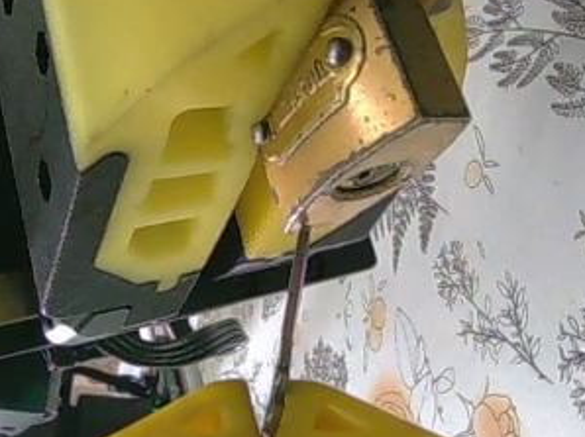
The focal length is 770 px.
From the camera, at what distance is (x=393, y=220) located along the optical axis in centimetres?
25.6

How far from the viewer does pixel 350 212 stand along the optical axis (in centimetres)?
10.6

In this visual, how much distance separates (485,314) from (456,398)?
0.025m

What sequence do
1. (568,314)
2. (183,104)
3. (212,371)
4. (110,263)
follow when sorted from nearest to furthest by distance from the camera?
(183,104) < (110,263) < (568,314) < (212,371)

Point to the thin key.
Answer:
(289,298)

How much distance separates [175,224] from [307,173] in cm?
2.6

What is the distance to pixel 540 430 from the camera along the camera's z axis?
6.94 inches

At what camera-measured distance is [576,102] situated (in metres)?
0.175

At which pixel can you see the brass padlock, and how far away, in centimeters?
[379,104], 8.2 centimeters

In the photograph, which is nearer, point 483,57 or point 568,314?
point 568,314

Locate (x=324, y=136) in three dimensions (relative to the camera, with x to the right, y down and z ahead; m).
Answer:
(0.004, -0.010, 0.089)

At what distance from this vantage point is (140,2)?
8.2cm

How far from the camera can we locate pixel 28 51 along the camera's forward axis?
0.323 ft

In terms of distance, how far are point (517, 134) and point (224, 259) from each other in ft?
0.328

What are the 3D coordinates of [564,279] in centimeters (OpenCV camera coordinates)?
(5.9, 1.3, 17.3)

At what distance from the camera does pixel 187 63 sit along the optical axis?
8.1 cm

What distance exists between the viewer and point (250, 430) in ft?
0.260
